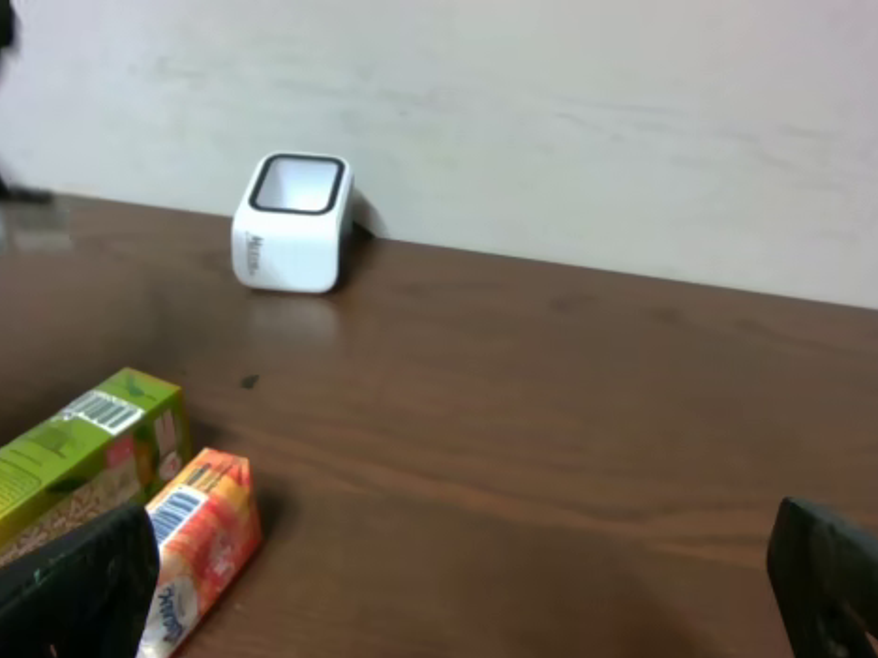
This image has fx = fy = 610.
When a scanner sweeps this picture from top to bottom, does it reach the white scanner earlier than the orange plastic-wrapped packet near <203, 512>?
yes
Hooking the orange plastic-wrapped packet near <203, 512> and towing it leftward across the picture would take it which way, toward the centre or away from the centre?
away from the centre
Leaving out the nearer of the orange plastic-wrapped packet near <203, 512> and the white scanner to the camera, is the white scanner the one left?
yes
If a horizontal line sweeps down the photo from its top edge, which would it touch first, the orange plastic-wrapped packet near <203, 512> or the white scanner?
the white scanner
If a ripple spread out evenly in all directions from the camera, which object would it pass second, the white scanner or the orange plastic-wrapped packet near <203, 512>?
the white scanner
